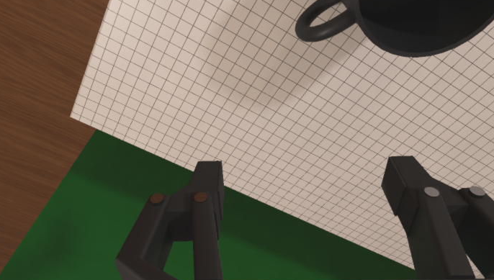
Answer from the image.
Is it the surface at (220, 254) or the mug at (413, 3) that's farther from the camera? The surface at (220, 254)
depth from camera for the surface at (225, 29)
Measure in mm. Approx. 292 mm
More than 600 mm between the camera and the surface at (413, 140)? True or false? False
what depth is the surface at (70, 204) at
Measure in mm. Approx. 570 mm
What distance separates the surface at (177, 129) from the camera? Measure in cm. Approx. 35.4 cm
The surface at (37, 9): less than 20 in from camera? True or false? False
